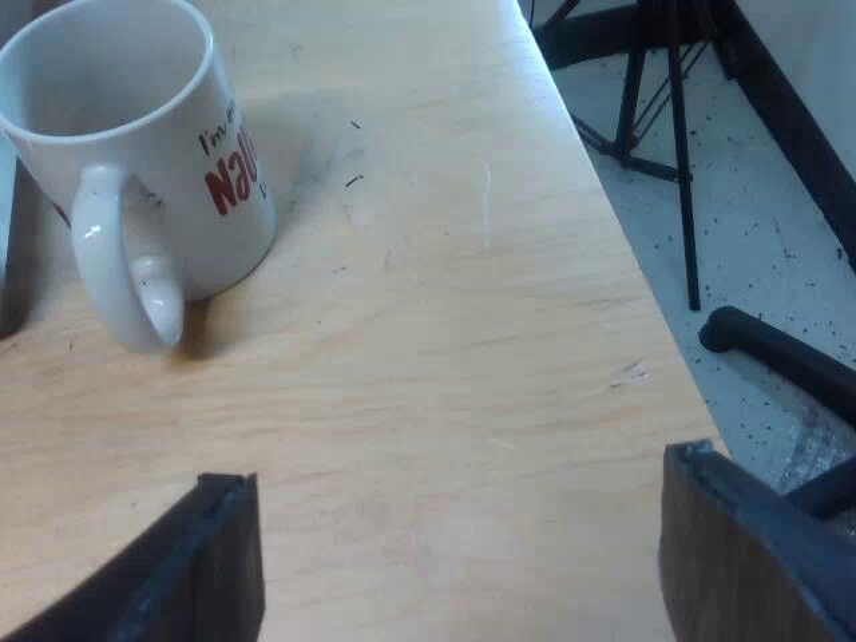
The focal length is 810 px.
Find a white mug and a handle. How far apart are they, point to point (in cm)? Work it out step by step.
White mug: pixel (150, 60), depth ≈ 33.2 cm
Handle: pixel (138, 300), depth ≈ 28.3 cm
Difference in the image plane ≈ 10.0 cm
Depth difference = 33.2 − 28.3 = 4.9 cm
Total distance = √(difference in the image plane² + depth difference²) = √(10.0² + 4.9²) = 11.1 cm
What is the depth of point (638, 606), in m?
0.27
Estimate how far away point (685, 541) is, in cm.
10.8
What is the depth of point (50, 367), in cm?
33.7
